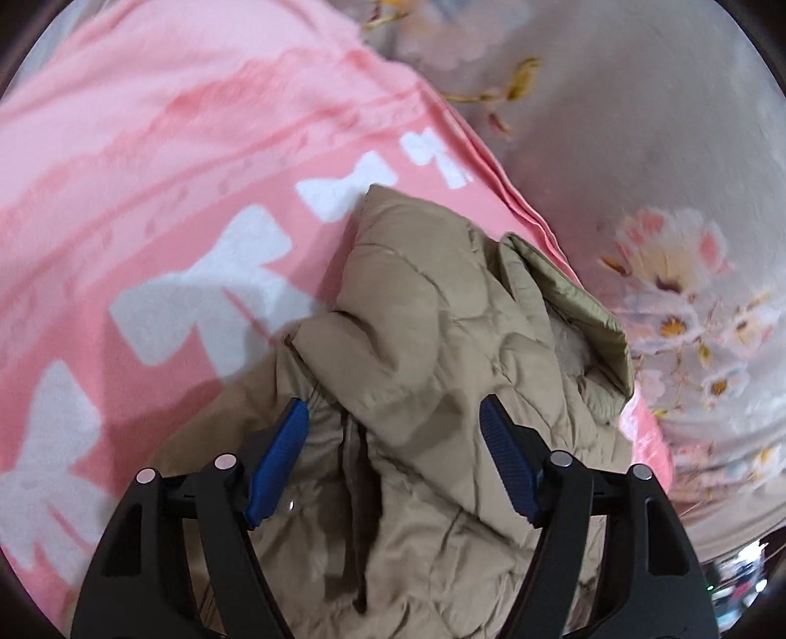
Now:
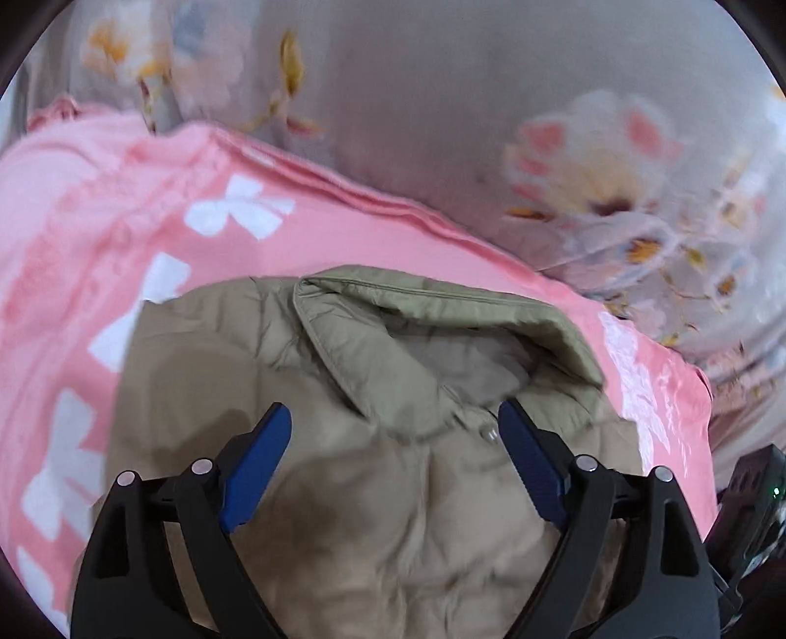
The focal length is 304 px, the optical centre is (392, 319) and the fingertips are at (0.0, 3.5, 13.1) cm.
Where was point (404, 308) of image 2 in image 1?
[557, 284]
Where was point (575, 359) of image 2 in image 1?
[624, 368]
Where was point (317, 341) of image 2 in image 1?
[510, 279]
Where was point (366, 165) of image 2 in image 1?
[528, 177]
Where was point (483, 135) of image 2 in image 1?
[617, 201]
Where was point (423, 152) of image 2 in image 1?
[573, 191]
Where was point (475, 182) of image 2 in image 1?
[594, 227]
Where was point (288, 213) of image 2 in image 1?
[469, 180]
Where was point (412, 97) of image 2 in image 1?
[589, 154]
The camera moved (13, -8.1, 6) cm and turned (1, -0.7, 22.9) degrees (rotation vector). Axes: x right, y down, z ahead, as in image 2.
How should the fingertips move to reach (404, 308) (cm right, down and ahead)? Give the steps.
Match in image 1: (557, 284)
Lens distortion: too large to triangulate
Depth: about 20.4 cm
Right of the camera = (x - centre x) * depth / focal length = (404 - 392) * 20.4 / 304 = 0.8 cm
Down from the camera = (y - centre y) * depth / focal length = (308 - 319) * 20.4 / 304 = -0.7 cm
From the fingertips = (right, down, depth) - fingertips = (0.8, -0.7, 20.4) - (0.0, 3.5, 13.1) = (0.8, -4.2, 7.3) cm
Between the fingers? no
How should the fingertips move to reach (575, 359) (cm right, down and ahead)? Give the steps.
Match in image 1: (624, 368)
Lens distortion: too large to triangulate
Depth: about 22.0 cm
Right of the camera: about 15.3 cm
Down from the camera: about 3.3 cm
From the fingertips = (right, down, depth) - fingertips = (15.3, 3.3, 22.0) - (0.0, 3.5, 13.1) = (15.3, -0.2, 8.9) cm
Between the fingers? no
